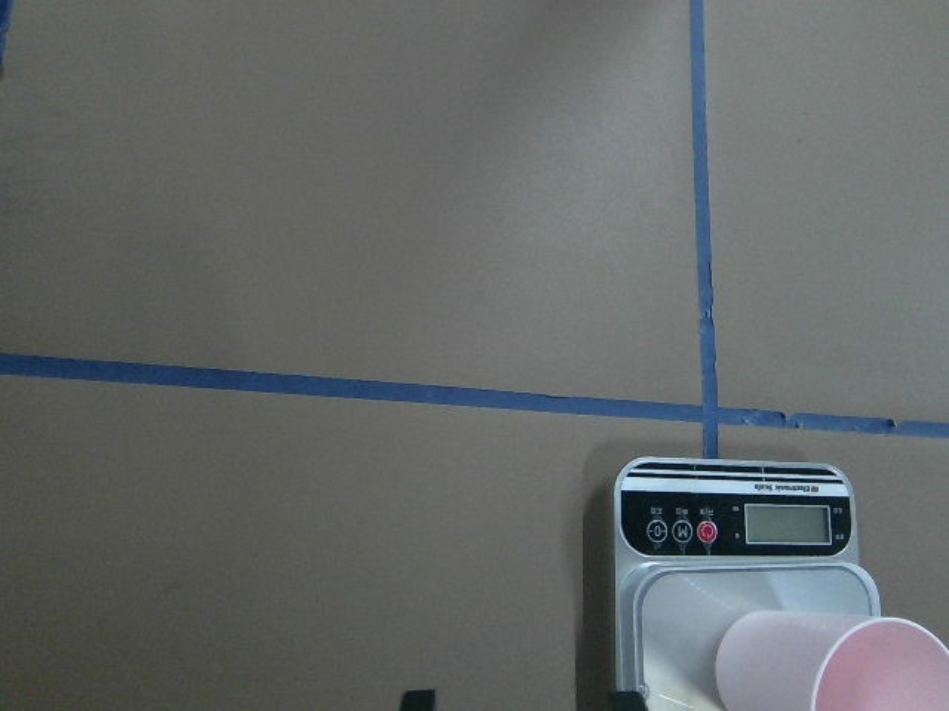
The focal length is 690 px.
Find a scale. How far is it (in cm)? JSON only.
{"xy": [719, 539], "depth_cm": 37.0}
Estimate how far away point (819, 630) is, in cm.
28.6
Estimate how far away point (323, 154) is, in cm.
37.8
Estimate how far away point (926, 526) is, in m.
0.424
